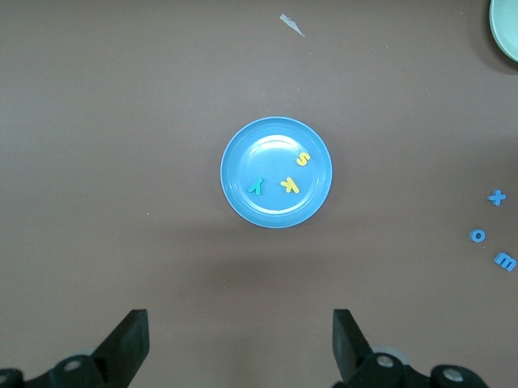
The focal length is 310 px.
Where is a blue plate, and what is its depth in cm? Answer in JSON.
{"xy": [276, 162], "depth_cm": 56.9}
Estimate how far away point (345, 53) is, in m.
0.550
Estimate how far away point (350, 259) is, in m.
0.598
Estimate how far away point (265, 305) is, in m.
0.610
